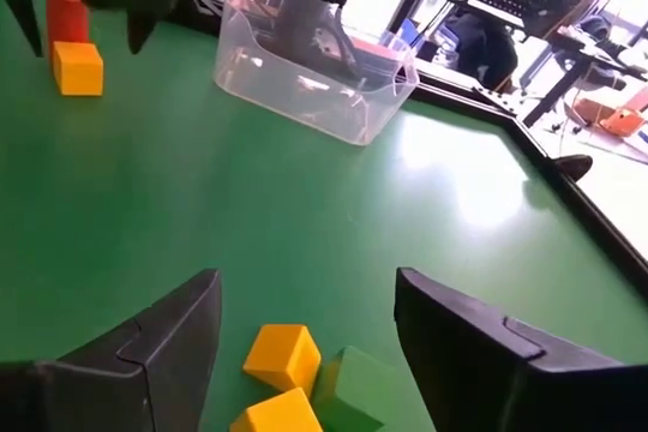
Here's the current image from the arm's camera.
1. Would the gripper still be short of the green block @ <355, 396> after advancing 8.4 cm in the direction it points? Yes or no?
no
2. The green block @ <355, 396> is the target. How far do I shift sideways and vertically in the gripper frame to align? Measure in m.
Go 0.028 m to the right and 0.087 m down.
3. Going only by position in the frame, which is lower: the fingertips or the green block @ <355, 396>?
The green block @ <355, 396> is lower in the frame.
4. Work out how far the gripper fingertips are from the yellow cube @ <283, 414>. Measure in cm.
I estimate 8.7 cm.
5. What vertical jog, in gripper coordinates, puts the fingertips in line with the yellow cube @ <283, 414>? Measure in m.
Move 0.081 m down.
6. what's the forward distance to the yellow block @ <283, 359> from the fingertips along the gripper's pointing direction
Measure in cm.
6.3 cm in the pointing direction.
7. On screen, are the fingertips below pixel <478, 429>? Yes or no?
No.
